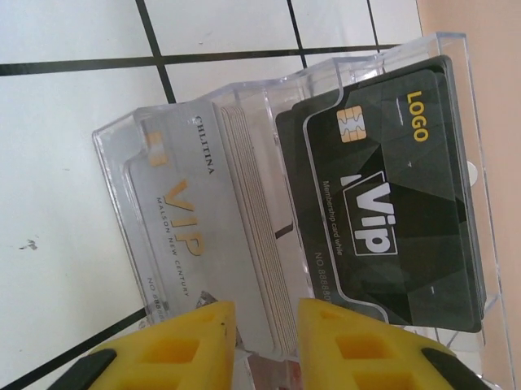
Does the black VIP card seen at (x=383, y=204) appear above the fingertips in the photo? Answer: yes
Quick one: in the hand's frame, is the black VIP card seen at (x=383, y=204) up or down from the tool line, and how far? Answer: 29 mm up
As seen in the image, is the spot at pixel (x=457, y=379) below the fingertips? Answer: yes
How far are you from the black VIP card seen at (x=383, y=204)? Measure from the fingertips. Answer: 47 mm
